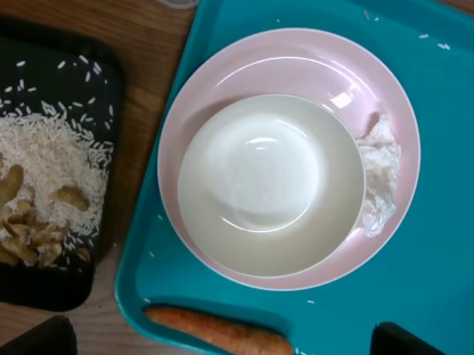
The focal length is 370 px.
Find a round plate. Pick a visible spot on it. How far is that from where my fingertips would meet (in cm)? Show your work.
Where the fingertips would meet: at (220, 336), depth ≈ 9.5 cm
Round plate: at (305, 63), depth ≈ 25.5 cm
Forward = object depth − fingertip depth = 25.5 − 9.5 = 16.0 cm
Right of the fingertips ≈ 5.7 cm
Down from the fingertips ≈ -13.2 cm
Distance = √(forward² + right² + down²) = √(16.0² + 5.7² + (-13.2)²) = 21.5 cm
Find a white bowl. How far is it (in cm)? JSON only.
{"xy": [272, 175], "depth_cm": 27.7}
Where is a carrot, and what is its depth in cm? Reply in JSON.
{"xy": [252, 343], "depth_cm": 29.3}
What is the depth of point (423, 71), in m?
0.268
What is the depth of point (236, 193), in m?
0.280
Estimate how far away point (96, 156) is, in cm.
27.5
